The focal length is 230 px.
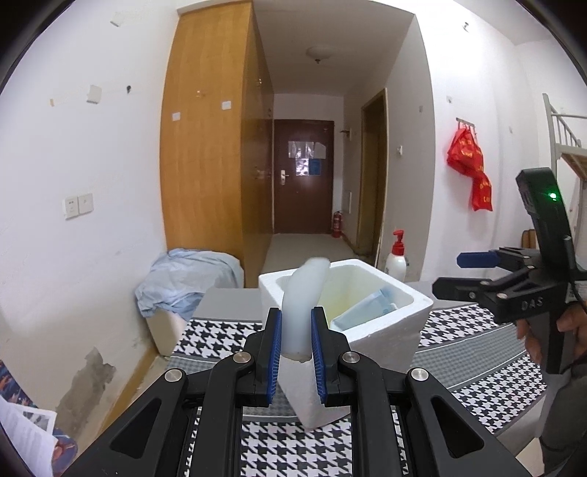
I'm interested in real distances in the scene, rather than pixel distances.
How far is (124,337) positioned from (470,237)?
242.5 cm

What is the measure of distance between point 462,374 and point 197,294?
1.118 metres

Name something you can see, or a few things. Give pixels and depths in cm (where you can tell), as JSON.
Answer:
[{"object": "desk", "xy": [477, 385]}, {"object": "light blue face mask", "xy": [367, 310], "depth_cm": 30.7}, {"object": "white foam box", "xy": [385, 330], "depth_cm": 20.8}]

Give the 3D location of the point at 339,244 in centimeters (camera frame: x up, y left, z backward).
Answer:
(17.4, -70.6, -353.2)

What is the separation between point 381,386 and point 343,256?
302.0 centimetres

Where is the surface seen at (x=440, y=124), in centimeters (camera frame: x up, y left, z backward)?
(88.4, -98.7, -110.6)

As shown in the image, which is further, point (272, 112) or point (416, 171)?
point (272, 112)

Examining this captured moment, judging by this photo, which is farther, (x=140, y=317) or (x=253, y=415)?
(x=140, y=317)

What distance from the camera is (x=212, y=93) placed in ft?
3.670

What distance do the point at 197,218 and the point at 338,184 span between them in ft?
9.714

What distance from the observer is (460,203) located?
1290 mm

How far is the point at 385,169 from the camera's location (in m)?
2.033

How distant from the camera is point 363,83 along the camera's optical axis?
7.363ft

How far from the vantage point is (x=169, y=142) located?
1216mm

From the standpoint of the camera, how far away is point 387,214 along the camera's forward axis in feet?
6.738

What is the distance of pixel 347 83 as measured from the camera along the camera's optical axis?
2.653 metres

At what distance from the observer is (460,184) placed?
4.074 feet
